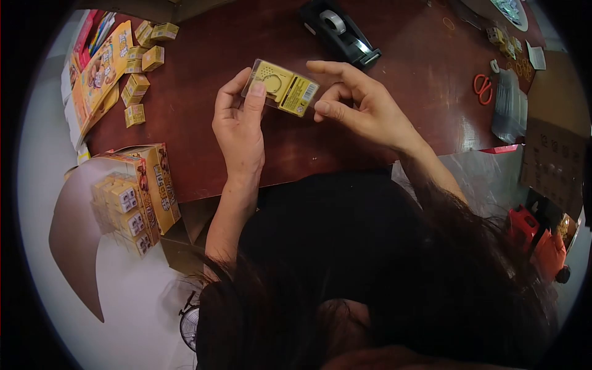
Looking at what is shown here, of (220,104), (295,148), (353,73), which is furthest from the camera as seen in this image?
(295,148)

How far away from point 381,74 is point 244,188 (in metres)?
0.31

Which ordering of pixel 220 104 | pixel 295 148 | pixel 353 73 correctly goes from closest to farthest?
pixel 353 73, pixel 220 104, pixel 295 148

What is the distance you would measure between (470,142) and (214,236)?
58.6cm

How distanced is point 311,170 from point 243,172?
0.549 feet

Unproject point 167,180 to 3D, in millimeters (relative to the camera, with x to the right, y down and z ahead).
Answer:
(-336, -9, 360)

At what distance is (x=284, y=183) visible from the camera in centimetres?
37.7

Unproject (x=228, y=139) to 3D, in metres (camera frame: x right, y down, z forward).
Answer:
(-0.098, -0.054, 0.212)

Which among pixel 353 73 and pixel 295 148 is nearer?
pixel 353 73

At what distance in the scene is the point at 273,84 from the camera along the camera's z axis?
20.6 cm

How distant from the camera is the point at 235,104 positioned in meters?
0.23

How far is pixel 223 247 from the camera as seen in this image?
0.27 m

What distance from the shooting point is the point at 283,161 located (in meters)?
0.36

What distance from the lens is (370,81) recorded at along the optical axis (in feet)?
0.59

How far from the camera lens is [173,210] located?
387 mm

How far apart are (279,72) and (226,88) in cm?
7.0

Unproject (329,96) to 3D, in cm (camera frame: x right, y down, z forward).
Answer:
(2.6, -10.8, 21.4)

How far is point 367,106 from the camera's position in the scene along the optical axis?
0.640ft

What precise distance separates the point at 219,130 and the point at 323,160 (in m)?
0.21

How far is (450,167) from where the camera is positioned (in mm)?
1015

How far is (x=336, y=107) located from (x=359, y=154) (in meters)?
0.19

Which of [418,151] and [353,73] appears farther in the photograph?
[418,151]
